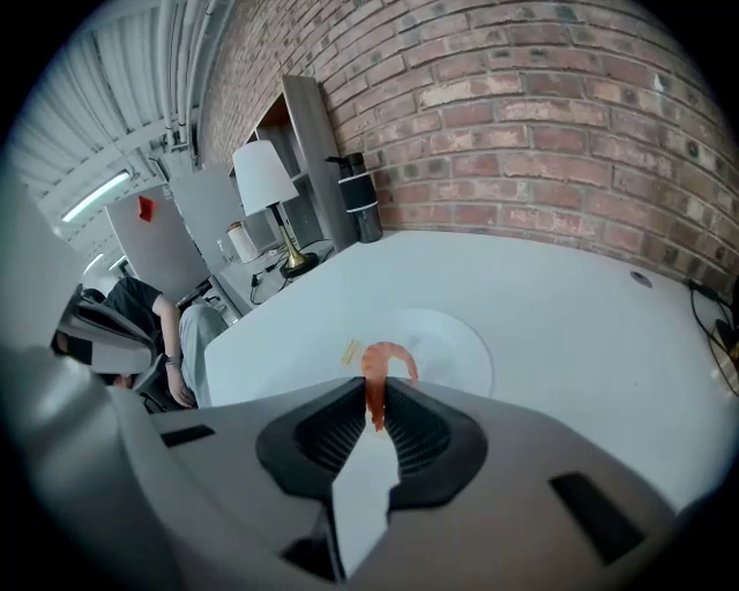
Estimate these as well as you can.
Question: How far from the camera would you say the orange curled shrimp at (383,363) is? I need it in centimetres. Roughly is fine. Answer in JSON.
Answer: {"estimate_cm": 12}

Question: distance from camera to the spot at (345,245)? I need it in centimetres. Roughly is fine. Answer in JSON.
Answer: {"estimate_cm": 59}

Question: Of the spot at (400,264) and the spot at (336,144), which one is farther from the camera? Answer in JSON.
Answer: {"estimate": "spot at (336,144)"}

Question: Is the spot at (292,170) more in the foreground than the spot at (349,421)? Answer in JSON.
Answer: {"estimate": false}

